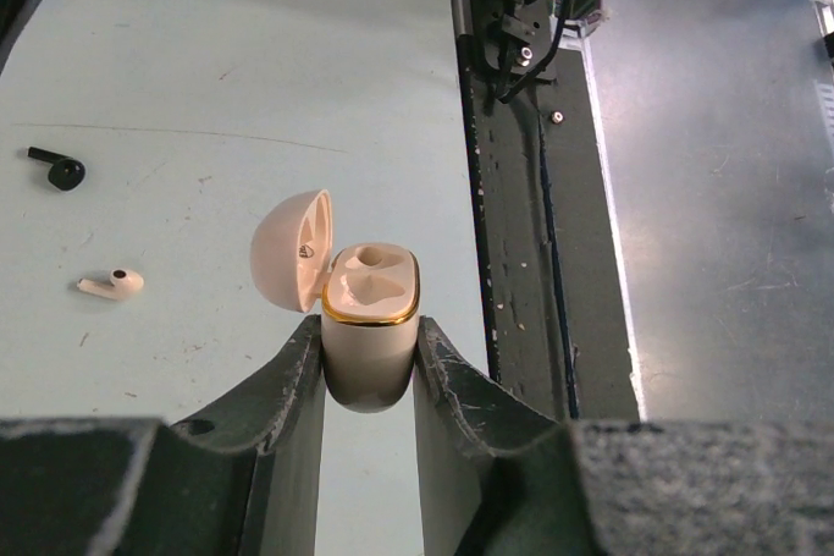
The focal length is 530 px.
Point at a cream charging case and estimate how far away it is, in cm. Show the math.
Position in the image: (366, 287)
Edge pixels: (285, 200), (409, 377)
Apparent span = √((409 − 285)² + (377 − 200)²) = 216 px
Actual span ≈ 5.1 cm
Depth = focal length × actual span / apparent span = 530 × 5.1 / 216 = 12.5 cm
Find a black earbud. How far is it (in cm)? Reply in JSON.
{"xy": [68, 170], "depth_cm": 28.1}
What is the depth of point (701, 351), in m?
0.428
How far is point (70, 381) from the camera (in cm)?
26.3
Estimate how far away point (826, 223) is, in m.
0.537
